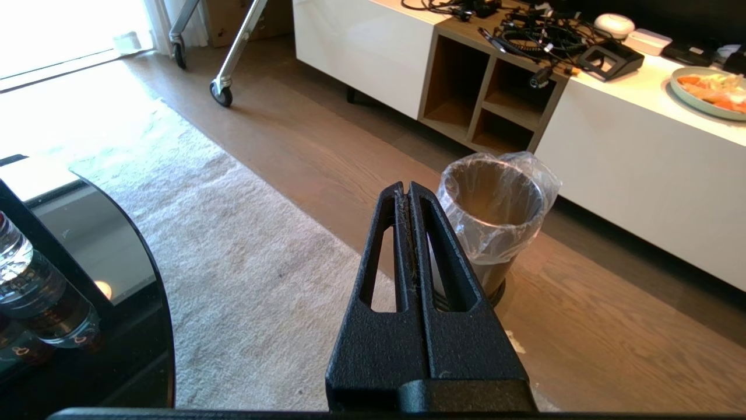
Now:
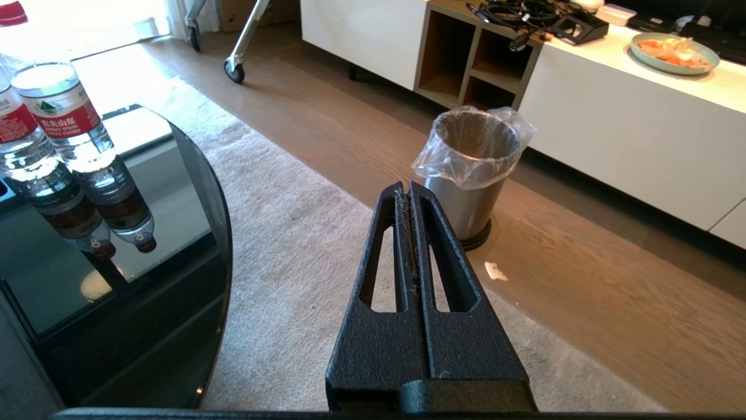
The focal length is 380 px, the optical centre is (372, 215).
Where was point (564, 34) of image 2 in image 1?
[591, 67]
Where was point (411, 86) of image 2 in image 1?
[415, 115]
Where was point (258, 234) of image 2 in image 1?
[239, 295]
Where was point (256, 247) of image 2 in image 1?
[237, 312]
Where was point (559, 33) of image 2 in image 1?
[585, 66]
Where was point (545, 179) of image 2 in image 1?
[564, 223]
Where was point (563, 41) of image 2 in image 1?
[591, 76]
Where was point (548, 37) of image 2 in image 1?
[574, 71]
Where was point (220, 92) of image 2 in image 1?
[204, 117]
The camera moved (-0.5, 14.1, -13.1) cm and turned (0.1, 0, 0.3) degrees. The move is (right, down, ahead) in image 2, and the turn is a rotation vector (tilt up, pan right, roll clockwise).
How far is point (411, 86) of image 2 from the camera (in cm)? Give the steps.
In image 1: (415, 115)
Lens distortion: small
Corrected for the turn = (415, 115) rotated by (-0.1, 0, -0.3) degrees = (414, 115)
Disparity in y = 115 - 86 = 29 px
Pixels from centre = 115 - 215 = -100 px
Depth = (focal length * move down - pixels from centre * move ahead) / disparity = (380 * 14.1 - (-100) * (-13.1)) / 29 = (5358 - 1310) / 29 = 4048 / 29 = 139.6 cm
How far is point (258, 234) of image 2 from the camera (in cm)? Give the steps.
In image 1: (239, 295)
Lens distortion: small
Corrected for the turn = (239, 295) rotated by (-0.1, 0, -0.3) degrees = (239, 296)
Disparity in y = 296 - 234 = 62 px
Pixels from centre = 296 - 215 = 81 px
Depth = (focal length * move down - pixels from centre * move ahead) / disparity = (380 * 14.1 - 81 * (-13.1)) / 62 = (5358 - (-1061.1)) / 62 = 6419.1 / 62 = 103.5 cm
